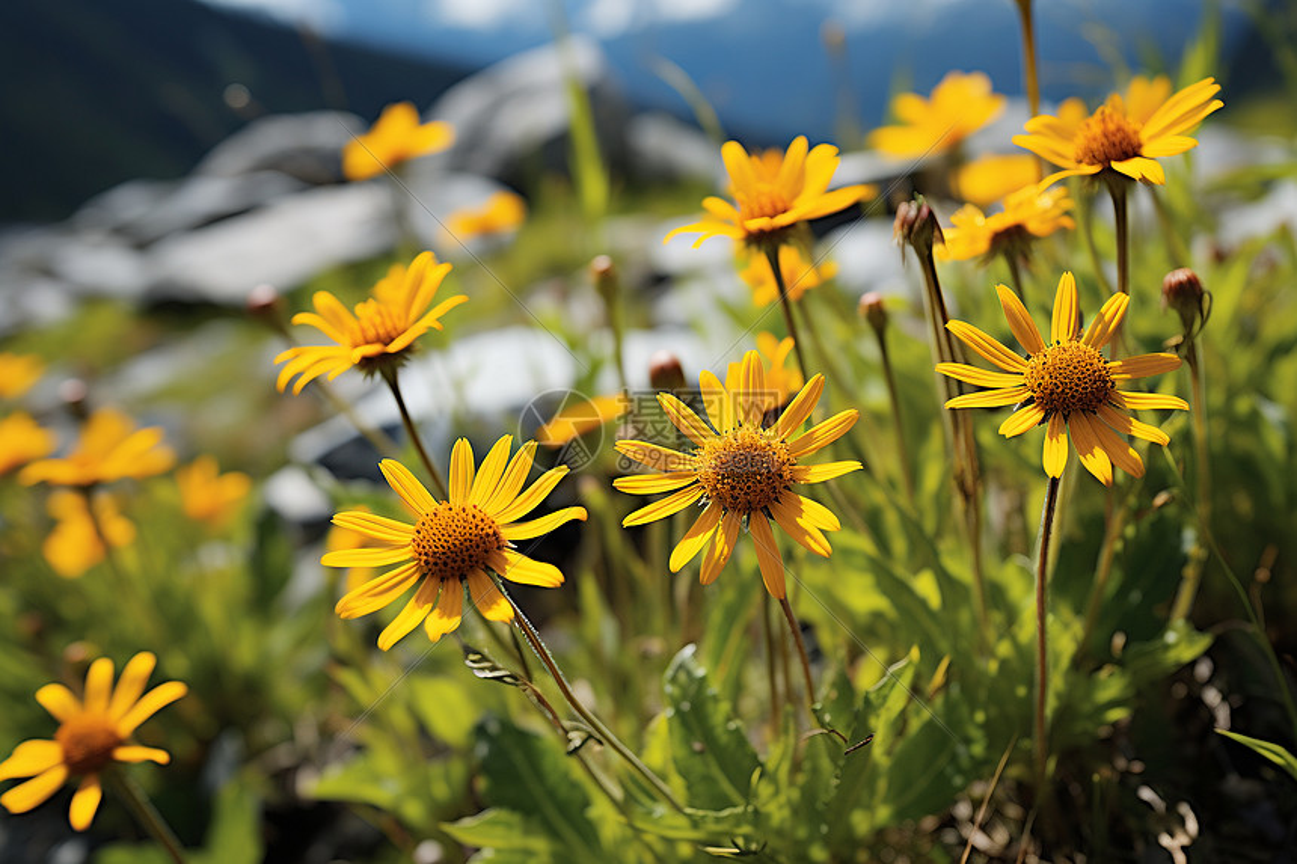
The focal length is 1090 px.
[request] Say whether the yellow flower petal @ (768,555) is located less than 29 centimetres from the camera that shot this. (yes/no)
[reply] yes
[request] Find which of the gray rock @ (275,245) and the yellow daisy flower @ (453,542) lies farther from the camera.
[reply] the gray rock
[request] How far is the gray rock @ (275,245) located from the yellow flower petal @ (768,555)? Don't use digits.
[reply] two hundred seven centimetres
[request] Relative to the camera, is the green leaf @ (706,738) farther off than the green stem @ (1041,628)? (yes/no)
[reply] yes
